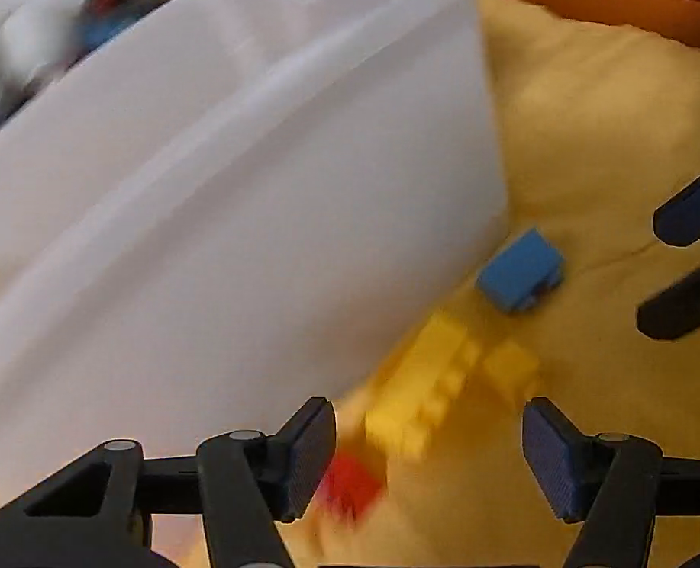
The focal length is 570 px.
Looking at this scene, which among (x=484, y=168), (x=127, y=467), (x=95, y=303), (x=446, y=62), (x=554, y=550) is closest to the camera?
(x=127, y=467)

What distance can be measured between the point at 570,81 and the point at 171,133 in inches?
8.76

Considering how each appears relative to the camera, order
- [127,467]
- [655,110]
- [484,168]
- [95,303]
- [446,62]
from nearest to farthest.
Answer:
[127,467], [95,303], [446,62], [484,168], [655,110]

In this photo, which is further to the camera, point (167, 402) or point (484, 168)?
point (484, 168)

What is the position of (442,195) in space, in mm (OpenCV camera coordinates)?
(33, -32, 202)

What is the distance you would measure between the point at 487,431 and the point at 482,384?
0.016 meters

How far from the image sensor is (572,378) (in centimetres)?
18.7

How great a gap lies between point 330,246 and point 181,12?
0.546ft

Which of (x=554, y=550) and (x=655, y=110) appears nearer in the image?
(x=554, y=550)

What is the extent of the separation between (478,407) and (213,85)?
0.205m

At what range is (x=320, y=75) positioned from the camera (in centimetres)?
13.2

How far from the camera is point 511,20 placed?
359 mm

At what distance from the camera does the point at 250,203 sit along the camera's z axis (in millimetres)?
146

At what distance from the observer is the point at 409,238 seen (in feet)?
0.651

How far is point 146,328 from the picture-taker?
0.462ft

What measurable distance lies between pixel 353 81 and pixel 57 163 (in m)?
0.169

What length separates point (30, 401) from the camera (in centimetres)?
12.4

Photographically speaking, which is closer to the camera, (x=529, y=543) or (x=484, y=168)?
(x=529, y=543)

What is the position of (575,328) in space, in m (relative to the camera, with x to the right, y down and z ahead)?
(0.083, 0.017, 0.199)

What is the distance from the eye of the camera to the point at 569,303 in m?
0.206

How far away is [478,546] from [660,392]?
0.264 ft

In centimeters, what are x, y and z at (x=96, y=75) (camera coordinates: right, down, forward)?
(-12.3, -9.8, 24.0)

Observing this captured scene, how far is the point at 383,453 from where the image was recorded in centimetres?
19.4
